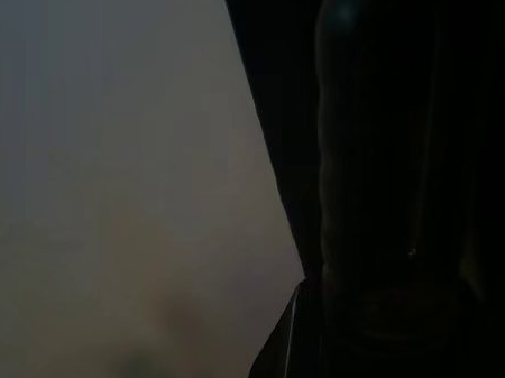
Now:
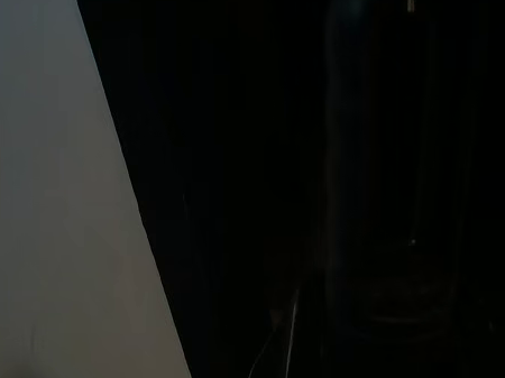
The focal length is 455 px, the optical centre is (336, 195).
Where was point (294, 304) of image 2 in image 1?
on the gripper
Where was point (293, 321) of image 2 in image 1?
on the gripper
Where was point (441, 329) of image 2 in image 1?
on the gripper
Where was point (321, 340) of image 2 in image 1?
on the gripper
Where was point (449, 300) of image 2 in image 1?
on the gripper
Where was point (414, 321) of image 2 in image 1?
on the gripper
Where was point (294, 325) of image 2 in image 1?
on the gripper
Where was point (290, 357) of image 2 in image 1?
on the gripper
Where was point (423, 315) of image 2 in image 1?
on the gripper
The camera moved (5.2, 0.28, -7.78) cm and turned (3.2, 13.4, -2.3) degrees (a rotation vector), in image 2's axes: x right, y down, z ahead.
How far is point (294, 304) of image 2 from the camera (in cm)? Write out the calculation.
In image 1: it moves with the camera, so can't triangulate
Depth by eye ≈ 7.6 cm
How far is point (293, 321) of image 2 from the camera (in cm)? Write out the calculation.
In image 1: it moves with the camera, so can't triangulate
Depth by eye ≈ 7.4 cm
